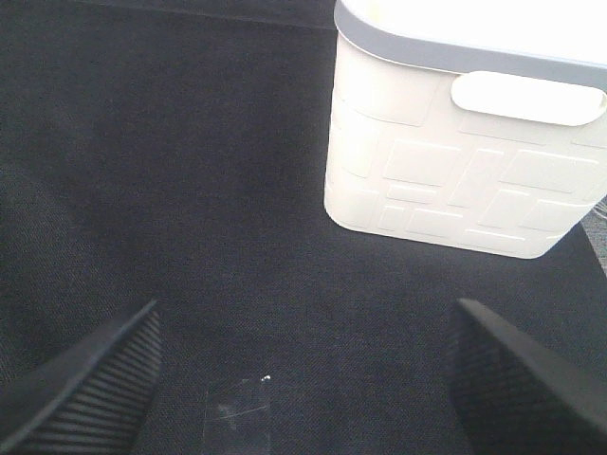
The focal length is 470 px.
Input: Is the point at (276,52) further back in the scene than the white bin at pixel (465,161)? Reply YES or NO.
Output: YES
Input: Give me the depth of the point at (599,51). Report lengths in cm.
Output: 39.9 cm
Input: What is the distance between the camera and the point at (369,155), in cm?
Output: 35.6 cm
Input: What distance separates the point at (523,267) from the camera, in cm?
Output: 42.8 cm
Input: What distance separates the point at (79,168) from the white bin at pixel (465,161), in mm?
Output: 341 mm
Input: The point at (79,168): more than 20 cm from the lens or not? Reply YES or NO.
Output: YES
